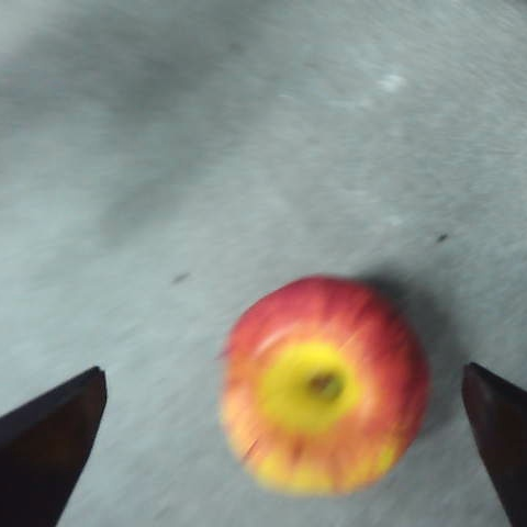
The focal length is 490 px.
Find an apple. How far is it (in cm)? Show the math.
Pixel: (325, 392)
Edges: (319, 494), (330, 277)
Apparent size = √((330 − 319)² + (494 − 277)²) = 217 px
True size ≈ 6.7 cm
Depth = focal length × true size / apparent size = 490 × 6.7 / 217 = 15.1 cm
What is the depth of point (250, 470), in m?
0.21
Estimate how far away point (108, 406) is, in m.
0.23
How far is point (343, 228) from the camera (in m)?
0.22
